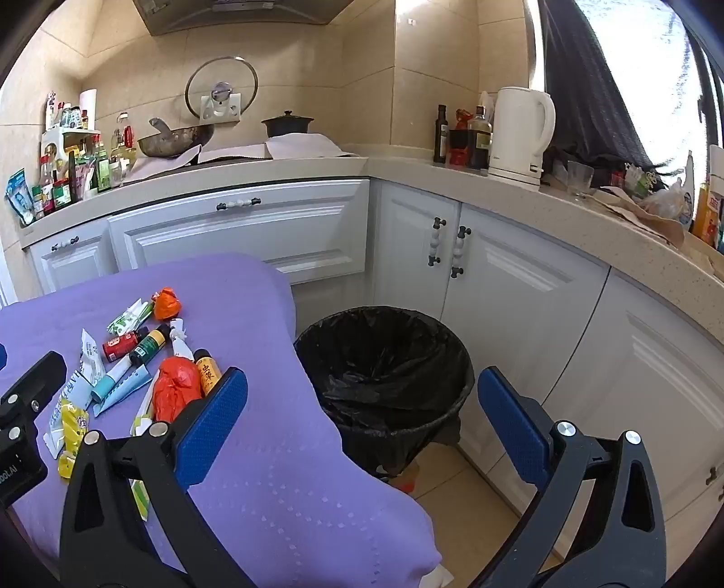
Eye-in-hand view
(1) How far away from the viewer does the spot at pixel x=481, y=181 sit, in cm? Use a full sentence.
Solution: The camera's distance to the spot at pixel x=481, y=181 comes out to 45.8 centimeters.
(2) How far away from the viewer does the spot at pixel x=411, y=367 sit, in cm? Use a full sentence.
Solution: The camera's distance to the spot at pixel x=411, y=367 comes out to 47.7 centimeters.
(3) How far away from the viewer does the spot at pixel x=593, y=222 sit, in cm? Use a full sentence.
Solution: The camera's distance to the spot at pixel x=593, y=222 comes out to 28.4 centimeters.
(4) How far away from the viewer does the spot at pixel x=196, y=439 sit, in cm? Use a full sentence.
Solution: The camera's distance to the spot at pixel x=196, y=439 comes out to 6.7 centimeters.
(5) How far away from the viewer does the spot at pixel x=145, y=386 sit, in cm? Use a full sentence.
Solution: The camera's distance to the spot at pixel x=145, y=386 comes out to 21.4 centimeters.
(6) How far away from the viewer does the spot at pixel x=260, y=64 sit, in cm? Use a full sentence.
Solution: The camera's distance to the spot at pixel x=260, y=64 comes out to 89.9 centimeters.
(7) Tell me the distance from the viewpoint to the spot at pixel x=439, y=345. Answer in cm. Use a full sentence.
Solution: Judging by eye, the spot at pixel x=439, y=345 is 46.2 centimeters from the camera.
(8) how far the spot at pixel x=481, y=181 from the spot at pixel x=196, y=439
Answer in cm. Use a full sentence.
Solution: The Euclidean distance from the spot at pixel x=481, y=181 to the spot at pixel x=196, y=439 measures 53.9 centimeters.
